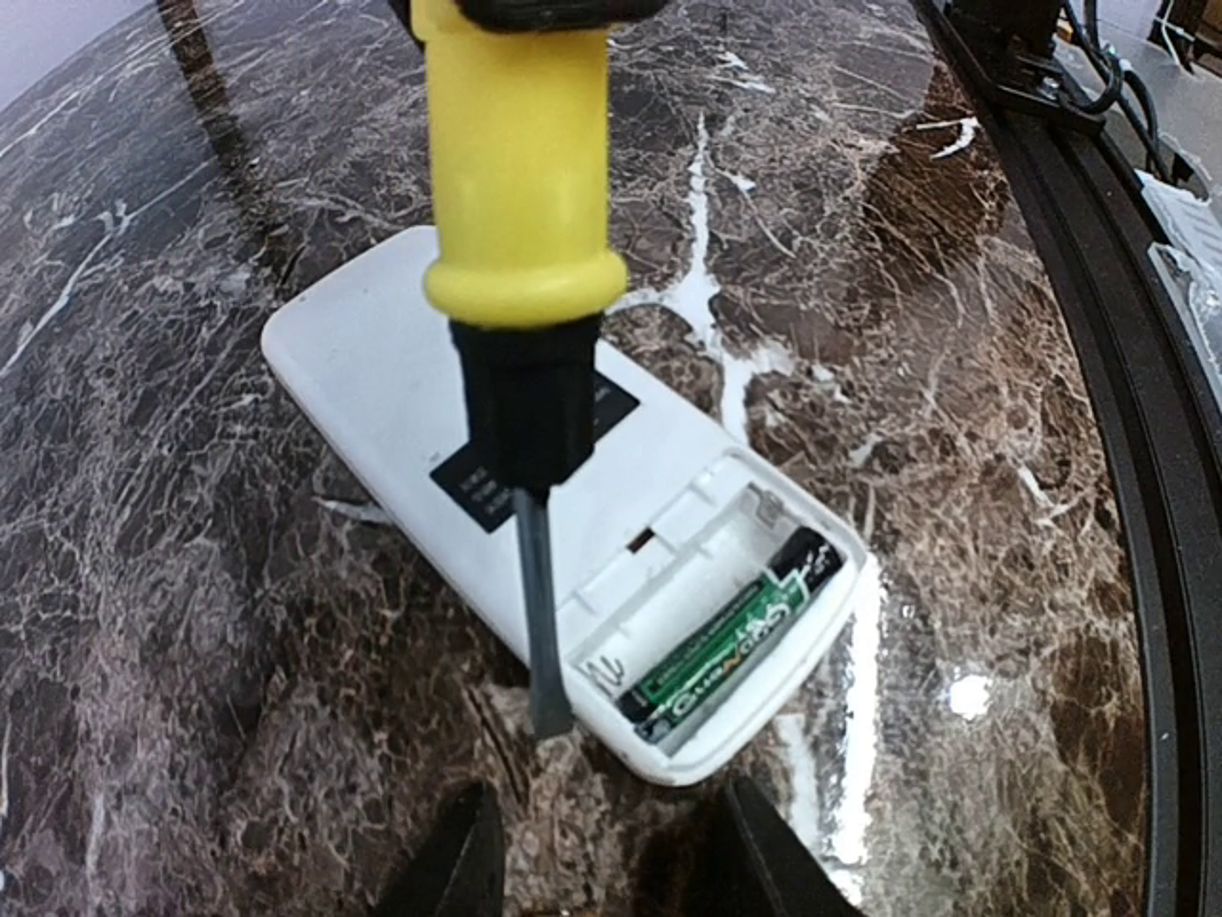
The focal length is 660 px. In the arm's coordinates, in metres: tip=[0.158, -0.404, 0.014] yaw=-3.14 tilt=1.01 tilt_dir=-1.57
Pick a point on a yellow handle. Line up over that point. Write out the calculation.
Yellow handle: at (516, 100)
Going straight down, the gripper lands at: (610, 809)
Offset right in the image ≈ -0.006 m
Offset up in the image ≈ 0.041 m
Image right, in the arm's axes = (cos(yaw), sin(yaw)) = (cos(-3.14), sin(-3.14)) = (-1.000, -0.002)
Image up, in the arm's axes = (-sin(yaw), cos(yaw)) = (0.002, -1.000)
Move = offset right × image right + offset up × image up = -0.006 × (-1.000, -0.002) + 0.041 × (0.002, -1.000) = (0.006, -0.041) m
Target = tip + move = (0.158, -0.404) + (0.006, -0.041) = (0.164, -0.445) m
Distance to move = √(0.006² + (-0.041)²) = 0.041 m
Lined up before moving (within 0.02 m)? 0.041 ≥ 0.02, so no
